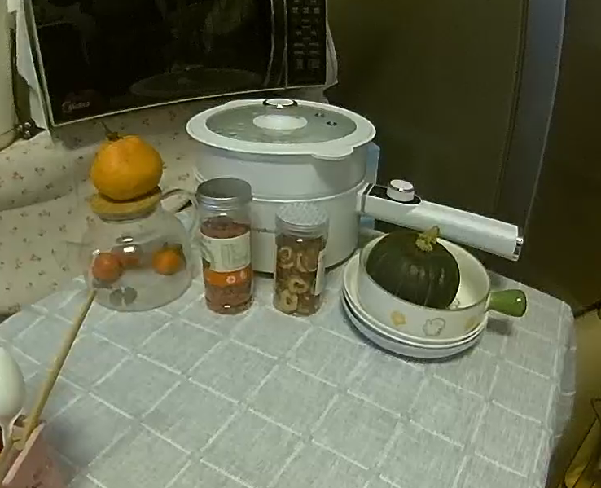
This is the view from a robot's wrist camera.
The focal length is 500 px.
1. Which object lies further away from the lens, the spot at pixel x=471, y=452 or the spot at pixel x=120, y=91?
the spot at pixel x=120, y=91
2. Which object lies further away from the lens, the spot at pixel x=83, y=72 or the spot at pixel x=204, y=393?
the spot at pixel x=83, y=72
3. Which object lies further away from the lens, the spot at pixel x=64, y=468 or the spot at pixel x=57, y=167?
the spot at pixel x=57, y=167
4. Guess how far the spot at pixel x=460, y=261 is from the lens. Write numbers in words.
fifty-seven centimetres
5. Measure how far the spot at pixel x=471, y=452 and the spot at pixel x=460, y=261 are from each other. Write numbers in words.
twenty-two centimetres
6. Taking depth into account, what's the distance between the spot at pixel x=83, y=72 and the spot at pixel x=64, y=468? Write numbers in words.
fifty-three centimetres
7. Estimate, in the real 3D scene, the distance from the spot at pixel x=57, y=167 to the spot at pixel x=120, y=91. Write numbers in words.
sixteen centimetres
